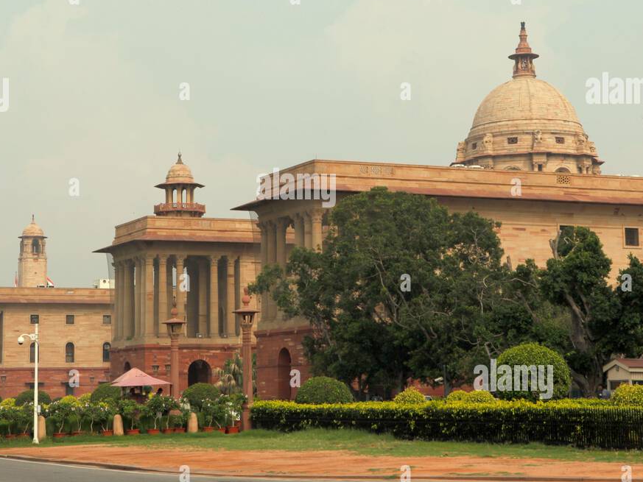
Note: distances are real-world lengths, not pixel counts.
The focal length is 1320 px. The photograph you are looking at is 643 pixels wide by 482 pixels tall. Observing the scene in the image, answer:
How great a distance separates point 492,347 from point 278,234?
30.7 metres

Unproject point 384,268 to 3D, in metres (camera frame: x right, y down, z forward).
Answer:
(2.60, 1.13, 54.99)

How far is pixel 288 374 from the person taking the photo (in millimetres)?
74906

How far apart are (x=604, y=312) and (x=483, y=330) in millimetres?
5918

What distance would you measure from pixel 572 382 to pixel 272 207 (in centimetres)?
3208

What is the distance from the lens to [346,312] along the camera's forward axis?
2239 inches

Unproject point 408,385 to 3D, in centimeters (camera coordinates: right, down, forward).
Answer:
(396, 661, 6034)

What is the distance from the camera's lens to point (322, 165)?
239ft

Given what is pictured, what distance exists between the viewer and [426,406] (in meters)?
37.1

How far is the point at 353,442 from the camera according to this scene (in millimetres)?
37579

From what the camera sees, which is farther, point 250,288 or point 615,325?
point 250,288

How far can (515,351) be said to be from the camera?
4024cm

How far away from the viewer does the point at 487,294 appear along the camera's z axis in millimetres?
52579

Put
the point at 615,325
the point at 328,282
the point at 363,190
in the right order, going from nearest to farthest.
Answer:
the point at 615,325 → the point at 328,282 → the point at 363,190

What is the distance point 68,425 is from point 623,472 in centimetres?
2658

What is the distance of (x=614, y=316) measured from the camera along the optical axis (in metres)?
44.0

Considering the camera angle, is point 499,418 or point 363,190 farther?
point 363,190

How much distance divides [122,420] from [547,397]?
16854 millimetres

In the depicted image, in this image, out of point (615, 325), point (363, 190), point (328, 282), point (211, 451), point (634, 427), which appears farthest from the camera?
point (363, 190)

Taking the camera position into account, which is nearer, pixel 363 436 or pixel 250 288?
pixel 363 436

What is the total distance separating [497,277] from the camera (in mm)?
53893

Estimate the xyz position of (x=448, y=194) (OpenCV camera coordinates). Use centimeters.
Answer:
(725, -264, 7531)

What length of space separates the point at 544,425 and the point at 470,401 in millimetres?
4323
